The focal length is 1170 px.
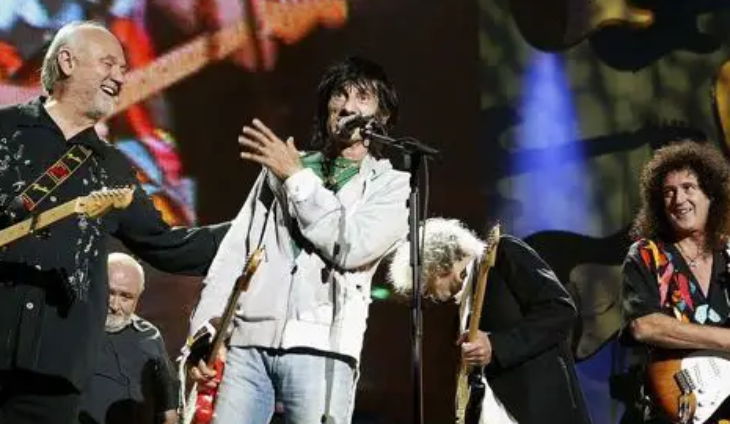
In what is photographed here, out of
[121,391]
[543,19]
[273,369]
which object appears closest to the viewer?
[273,369]

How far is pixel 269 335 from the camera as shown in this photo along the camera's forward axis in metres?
3.39

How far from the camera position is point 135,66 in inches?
243

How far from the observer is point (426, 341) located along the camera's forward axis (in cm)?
629

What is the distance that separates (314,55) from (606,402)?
8.43ft

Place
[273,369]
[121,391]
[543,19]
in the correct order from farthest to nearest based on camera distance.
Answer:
[543,19] → [121,391] → [273,369]

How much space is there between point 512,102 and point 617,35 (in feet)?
2.62

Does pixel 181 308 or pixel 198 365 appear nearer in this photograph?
pixel 198 365

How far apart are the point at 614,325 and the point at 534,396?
255 centimetres

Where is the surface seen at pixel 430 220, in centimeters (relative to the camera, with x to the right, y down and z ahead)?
(28, 4, 488)

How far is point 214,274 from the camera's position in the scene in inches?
142

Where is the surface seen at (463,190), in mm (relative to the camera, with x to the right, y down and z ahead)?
(553, -119, 6523)

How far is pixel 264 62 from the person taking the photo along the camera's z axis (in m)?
6.33

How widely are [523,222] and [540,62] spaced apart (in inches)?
38.3

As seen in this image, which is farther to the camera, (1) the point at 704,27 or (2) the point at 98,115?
(1) the point at 704,27

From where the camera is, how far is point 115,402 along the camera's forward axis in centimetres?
576

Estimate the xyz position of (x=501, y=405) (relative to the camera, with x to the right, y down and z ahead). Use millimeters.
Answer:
(508, 721, 4327)

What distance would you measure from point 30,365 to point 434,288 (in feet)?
6.31

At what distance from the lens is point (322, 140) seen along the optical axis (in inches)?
148

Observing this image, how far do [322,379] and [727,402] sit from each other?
1.60 metres

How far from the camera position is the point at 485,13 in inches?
268

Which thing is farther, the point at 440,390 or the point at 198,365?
the point at 440,390

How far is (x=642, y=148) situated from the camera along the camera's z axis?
22.6ft
